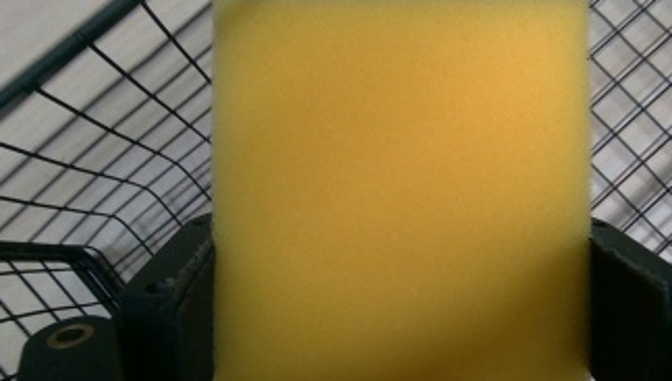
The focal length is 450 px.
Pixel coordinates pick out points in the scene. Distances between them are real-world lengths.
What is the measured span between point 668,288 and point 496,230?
0.026 metres

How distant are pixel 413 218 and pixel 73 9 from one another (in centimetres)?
15.9

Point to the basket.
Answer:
(69,197)

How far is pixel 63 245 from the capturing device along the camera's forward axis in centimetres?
13.9

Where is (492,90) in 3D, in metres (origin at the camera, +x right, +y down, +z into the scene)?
(0.026, -0.017, 0.074)

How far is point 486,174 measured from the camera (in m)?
0.075

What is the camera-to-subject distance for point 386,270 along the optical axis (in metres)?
0.075

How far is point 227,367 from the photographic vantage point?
0.078 metres

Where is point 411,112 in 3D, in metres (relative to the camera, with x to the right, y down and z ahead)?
(0.013, -0.013, 0.075)

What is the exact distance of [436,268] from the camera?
0.245 ft

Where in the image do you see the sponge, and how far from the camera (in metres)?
(401, 216), 0.075 metres

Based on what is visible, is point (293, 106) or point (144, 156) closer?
point (293, 106)

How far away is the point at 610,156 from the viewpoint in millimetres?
150

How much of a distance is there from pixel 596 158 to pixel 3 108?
164 mm

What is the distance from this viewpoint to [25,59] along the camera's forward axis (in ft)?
0.547

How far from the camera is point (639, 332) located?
2.63 inches

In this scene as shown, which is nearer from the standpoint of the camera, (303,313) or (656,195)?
(303,313)

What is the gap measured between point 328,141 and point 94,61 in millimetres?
128

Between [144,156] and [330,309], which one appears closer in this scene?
[330,309]
